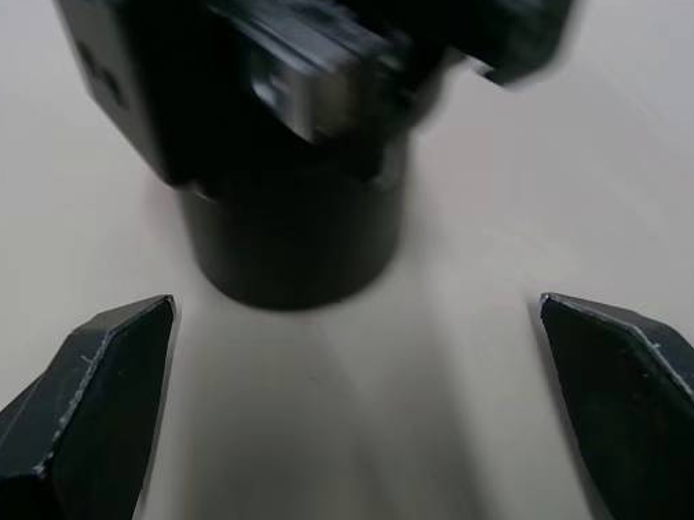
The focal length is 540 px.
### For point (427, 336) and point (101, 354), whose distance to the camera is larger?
point (427, 336)

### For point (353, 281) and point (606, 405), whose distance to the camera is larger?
point (353, 281)

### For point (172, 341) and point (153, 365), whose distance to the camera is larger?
point (172, 341)

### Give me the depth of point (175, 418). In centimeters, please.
9.8

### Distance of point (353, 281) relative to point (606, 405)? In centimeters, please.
5.3

